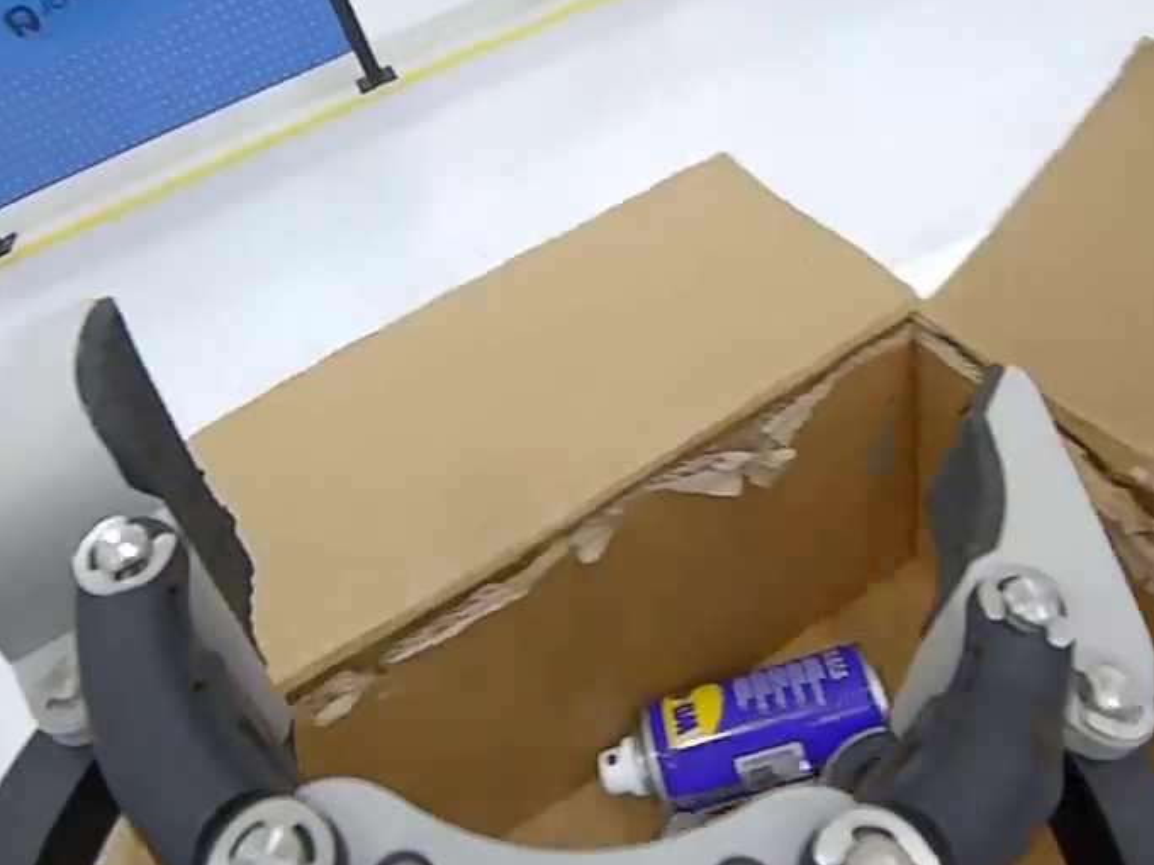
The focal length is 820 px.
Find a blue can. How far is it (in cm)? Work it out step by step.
Position in the image: (761, 709)
Opposite edges: (599, 784), (883, 690)
Size in pixels = √((883 − 599)² + (784 − 690)²) = 299 px
Real size ≈ 11.8 cm
Depth = focal length × real size ÷ size in pixels = 820 × 11.8 ÷ 299 = 32.4 cm
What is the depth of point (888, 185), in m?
1.693
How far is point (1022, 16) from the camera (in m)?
2.065
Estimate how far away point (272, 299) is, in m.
2.015
